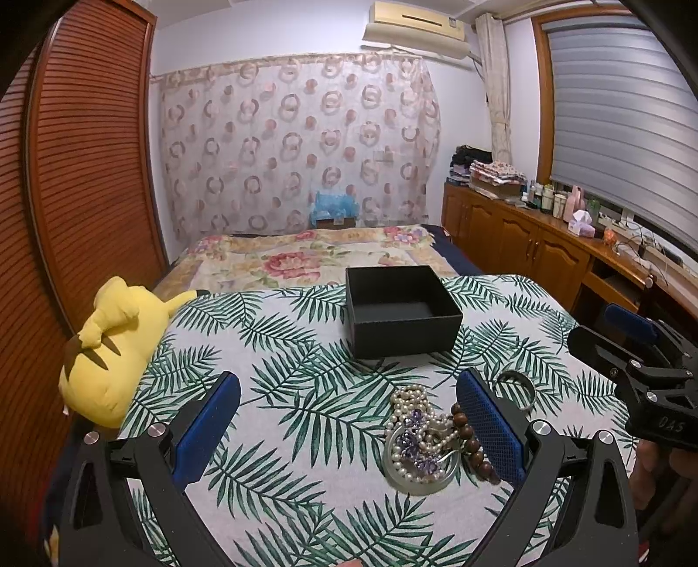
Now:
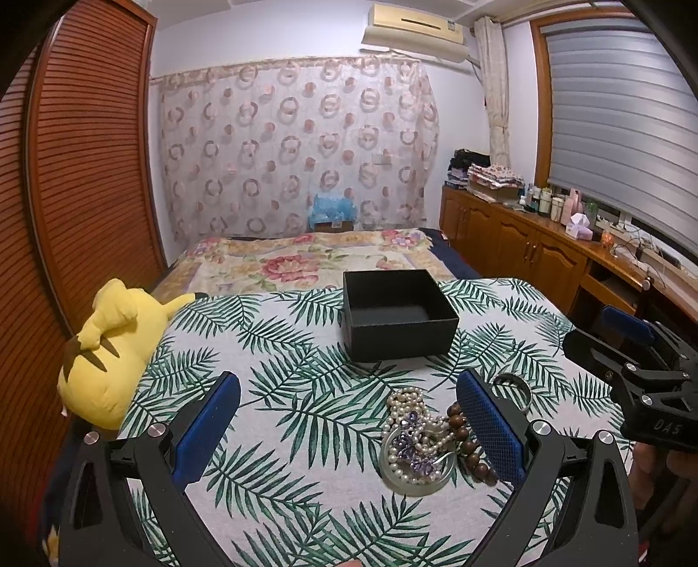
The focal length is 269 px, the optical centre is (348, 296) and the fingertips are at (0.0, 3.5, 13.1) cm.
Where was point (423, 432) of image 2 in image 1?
[427, 430]
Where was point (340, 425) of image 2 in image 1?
[343, 423]
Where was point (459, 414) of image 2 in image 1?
[462, 412]
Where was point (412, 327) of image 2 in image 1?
[415, 323]
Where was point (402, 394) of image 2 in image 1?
[405, 391]
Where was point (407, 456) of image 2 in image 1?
[411, 455]
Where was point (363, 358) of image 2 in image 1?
[366, 355]
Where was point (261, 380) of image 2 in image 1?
[263, 378]
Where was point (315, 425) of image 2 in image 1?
[318, 423]
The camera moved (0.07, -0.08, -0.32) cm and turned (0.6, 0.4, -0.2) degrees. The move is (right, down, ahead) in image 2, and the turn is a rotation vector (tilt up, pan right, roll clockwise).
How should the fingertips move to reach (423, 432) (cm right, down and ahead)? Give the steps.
Match in image 1: (427, 430)
Lens distortion: too large to triangulate
Estimated depth ~ 20.8 cm
Right of the camera ~ 6.5 cm
Down from the camera ~ 11.8 cm
From the fingertips = (right, down, depth) - fingertips = (6.5, 11.8, 20.8) - (0.0, 3.5, 13.1) = (6.5, 8.3, 7.7) cm
Is that point where the fingertips would close? no
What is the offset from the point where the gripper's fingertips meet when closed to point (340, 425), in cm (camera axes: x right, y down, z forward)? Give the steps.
Match in image 1: (343, 423)
Lens distortion: small
Corrected for the turn = (343, 423) rotated by (-0.6, -0.4, 0.2) degrees = (341, 426)
Parallax in x = 341 - 340 = 1 px, too small to triangulate
Estimated depth ~ 24.1 cm
Right of the camera ~ -0.8 cm
Down from the camera ~ 12.5 cm
From the fingertips = (right, down, depth) - fingertips = (-0.8, 12.5, 24.1) - (0.0, 3.5, 13.1) = (-0.8, 9.0, 11.0) cm
Is that point where the fingertips would close? no
